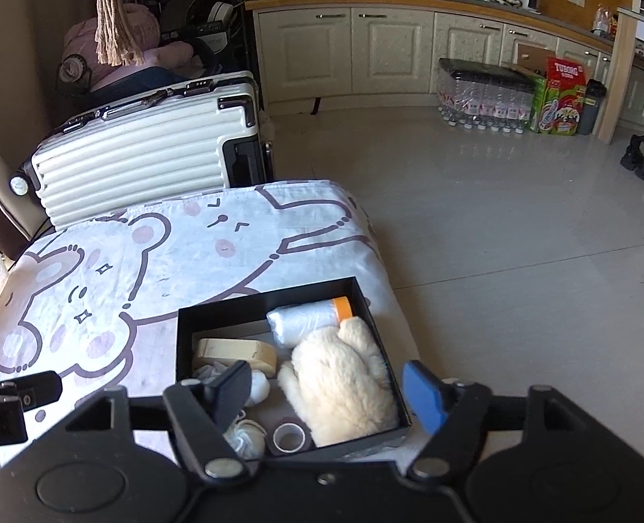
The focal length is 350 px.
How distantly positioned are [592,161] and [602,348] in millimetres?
1011

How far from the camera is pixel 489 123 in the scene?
4.057 feet

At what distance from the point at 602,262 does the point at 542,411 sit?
0.938 m

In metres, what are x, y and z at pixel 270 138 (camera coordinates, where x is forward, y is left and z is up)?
(0.660, 0.101, 0.241)

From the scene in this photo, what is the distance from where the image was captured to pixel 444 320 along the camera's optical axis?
625 mm

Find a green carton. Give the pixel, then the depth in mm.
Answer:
[558,102], 1177 mm

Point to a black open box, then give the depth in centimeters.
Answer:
(267,298), 37.5 centimeters

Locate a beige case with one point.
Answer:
(233, 352)

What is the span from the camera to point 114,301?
18.12 inches

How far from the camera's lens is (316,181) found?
2.109 ft

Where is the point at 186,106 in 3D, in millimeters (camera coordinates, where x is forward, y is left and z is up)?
(529, 230, 265)

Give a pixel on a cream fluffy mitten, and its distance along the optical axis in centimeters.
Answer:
(342,377), 28.8 centimeters

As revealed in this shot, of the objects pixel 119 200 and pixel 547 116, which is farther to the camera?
pixel 547 116

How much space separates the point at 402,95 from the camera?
4.524 feet

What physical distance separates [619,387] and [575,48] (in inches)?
66.52

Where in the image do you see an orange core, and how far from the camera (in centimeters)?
(303, 321), 36.5 centimeters

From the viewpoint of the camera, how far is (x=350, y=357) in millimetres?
301

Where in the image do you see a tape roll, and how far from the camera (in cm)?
(289,436), 30.1 cm

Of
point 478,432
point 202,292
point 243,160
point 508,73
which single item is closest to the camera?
point 478,432

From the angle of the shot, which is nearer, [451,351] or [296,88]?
[451,351]

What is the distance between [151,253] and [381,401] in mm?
438

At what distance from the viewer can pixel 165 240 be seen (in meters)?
0.553

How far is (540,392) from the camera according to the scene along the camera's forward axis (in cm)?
7.5
